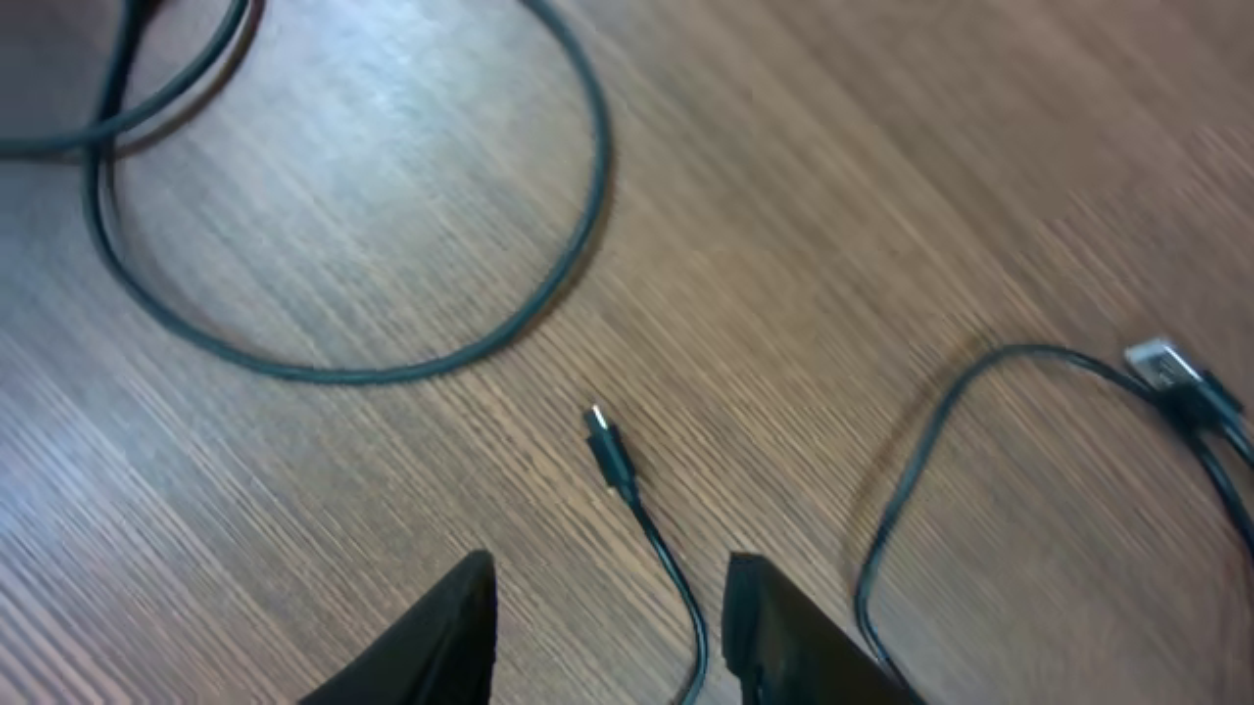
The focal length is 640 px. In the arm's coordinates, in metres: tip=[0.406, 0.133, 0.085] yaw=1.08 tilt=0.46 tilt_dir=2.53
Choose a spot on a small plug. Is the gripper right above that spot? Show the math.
Small plug: pixel (608, 447)
Where the gripper would land: (603, 480)
Error right in the picture ≈ 0.002 m
Error up in the picture ≈ 0.010 m
Picture right, in the arm's axes = (cos(yaw), sin(yaw)) = (cos(1.08), sin(1.08)) = (0.471, 0.882)
Picture up, in the arm's axes = (-sin(yaw), cos(yaw)) = (-0.882, 0.471)
Move = error right × picture right + error up × picture up = 0.002 × (0.471, 0.882) + 0.010 × (-0.882, 0.471) = (-0.008, 0.006) m
New position = tip + move = (0.406, 0.133) + (-0.008, 0.006) = (0.398, 0.139) m
Length of the move = √((-0.008)² + 0.006²) = 0.010 m
Lined up (within 0.02 m)? 0.010 < 0.02, so yes
